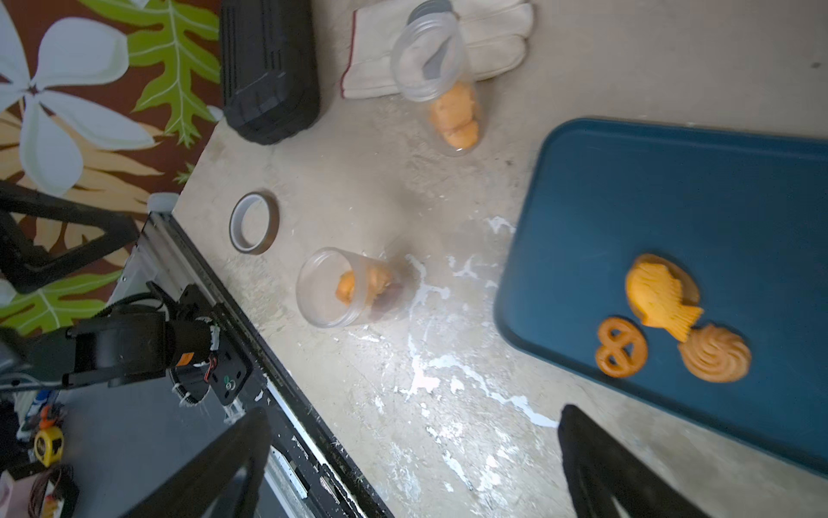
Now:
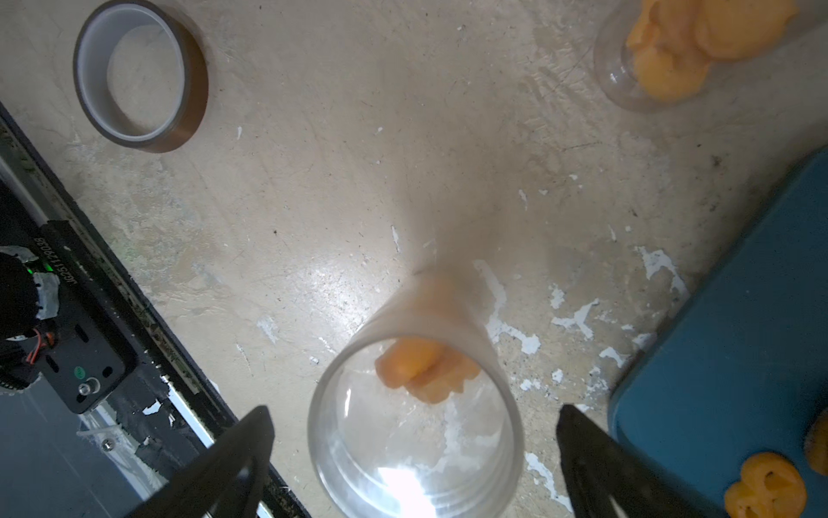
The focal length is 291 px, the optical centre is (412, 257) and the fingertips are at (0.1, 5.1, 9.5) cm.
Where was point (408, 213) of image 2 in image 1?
[369, 242]
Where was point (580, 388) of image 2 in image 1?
[480, 311]
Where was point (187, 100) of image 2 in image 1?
[271, 226]
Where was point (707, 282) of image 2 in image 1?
[520, 222]
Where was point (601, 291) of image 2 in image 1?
[474, 249]
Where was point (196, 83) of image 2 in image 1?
[274, 217]
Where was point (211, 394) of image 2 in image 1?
[288, 380]
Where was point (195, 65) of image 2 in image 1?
[273, 211]
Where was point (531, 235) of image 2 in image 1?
[429, 232]
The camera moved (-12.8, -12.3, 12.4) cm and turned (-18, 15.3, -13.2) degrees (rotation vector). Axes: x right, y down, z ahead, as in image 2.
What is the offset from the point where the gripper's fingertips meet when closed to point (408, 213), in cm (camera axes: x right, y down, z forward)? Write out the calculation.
Same point in image 1: (369, 242)
Lens distortion: small
With the camera's turn undone = (369, 242) rotated by (18, -15.3, 13.2) degrees = (295, 119)
Parallax in x = 295 - 408 = -113 px
Pixels from centre = 295 - 412 = -117 px
Depth = (focal length * move right - pixels from centre * move ahead) / parallax = (291 * (-12.8) - (-117) * 12.4) / (-113) = (-3724.8 - (-1450.8)) / (-113) = -2274 / (-113) = 20.1 cm
Right of the camera: about -0.2 cm
Down from the camera: about -2.8 cm
Offset = (right, down, depth) - fingertips = (-0.2, -2.8, 20.1) - (0.1, 5.1, 9.5) = (-0.3, -7.9, 10.6) cm
Between the fingers? no
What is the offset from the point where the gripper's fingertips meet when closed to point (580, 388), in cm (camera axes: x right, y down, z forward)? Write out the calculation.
Same point in image 1: (480, 311)
Lens distortion: small
With the camera's turn undone = (480, 311) rotated by (18, -15.3, 13.2) degrees = (398, 224)
Parallax in x = 398 - 580 = -182 px
Pixels from centre = 398 - 412 = -14 px
Depth = (focal length * move right - pixels from centre * move ahead) / parallax = (291 * (-12.8) - (-14) * 12.4) / (-182) = (-3724.8 - (-173.6)) / (-182) = -3551.2 / (-182) = 19.5 cm
Right of the camera: about 11.3 cm
Down from the camera: about 8.2 cm
Offset = (right, down, depth) - fingertips = (11.3, 8.2, 19.5) - (0.1, 5.1, 9.5) = (11.2, 3.1, 10.0) cm
Between the fingers? no
